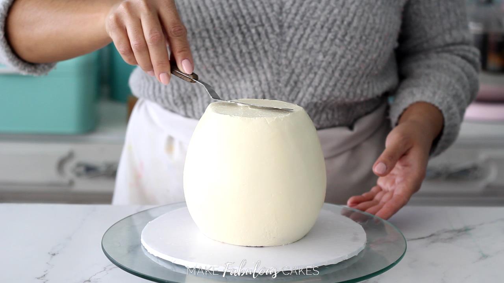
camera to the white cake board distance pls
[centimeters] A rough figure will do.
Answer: about 86 cm
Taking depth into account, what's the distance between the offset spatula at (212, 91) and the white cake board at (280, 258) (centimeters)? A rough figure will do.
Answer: about 23 cm
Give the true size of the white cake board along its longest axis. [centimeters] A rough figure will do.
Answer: about 24 cm
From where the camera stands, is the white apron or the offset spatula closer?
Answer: the offset spatula
